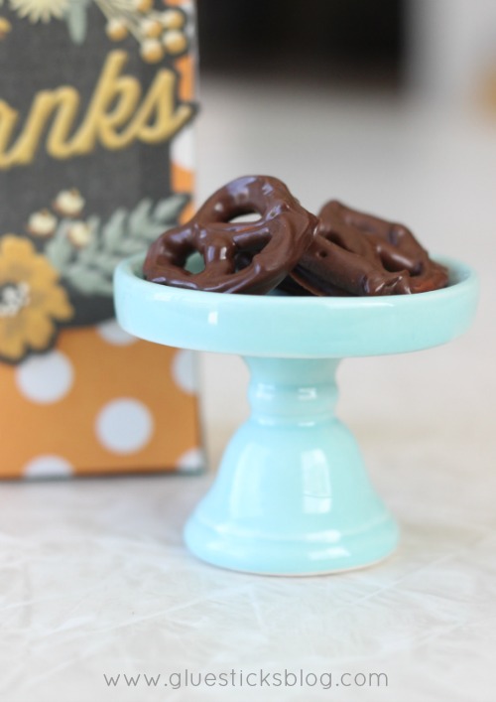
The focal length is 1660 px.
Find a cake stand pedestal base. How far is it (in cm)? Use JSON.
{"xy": [292, 483], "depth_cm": 47.0}
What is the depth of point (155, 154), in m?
0.54
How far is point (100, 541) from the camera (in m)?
0.49
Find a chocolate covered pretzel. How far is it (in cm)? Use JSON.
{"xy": [236, 239], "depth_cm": 45.1}
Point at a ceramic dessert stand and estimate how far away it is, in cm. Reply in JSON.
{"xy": [294, 415], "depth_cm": 47.5}
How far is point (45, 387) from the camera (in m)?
0.54
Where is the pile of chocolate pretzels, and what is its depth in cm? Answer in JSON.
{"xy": [289, 247], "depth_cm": 43.7}
